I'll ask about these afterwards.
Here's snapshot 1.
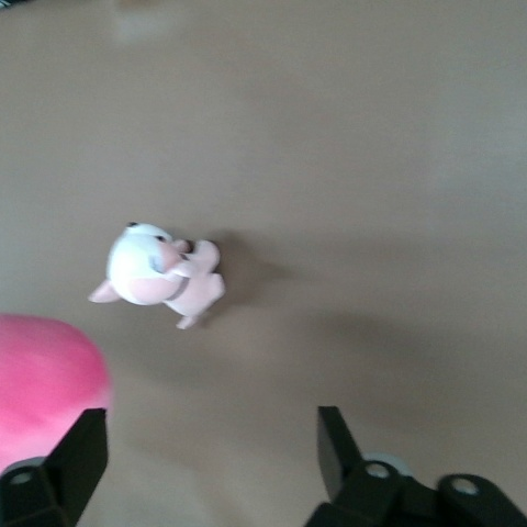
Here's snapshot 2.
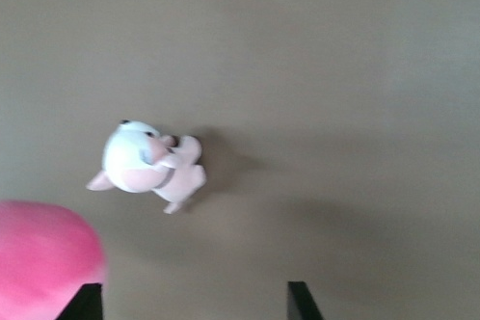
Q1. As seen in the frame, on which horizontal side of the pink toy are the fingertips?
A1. Right.

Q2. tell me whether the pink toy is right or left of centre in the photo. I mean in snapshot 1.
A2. Left.

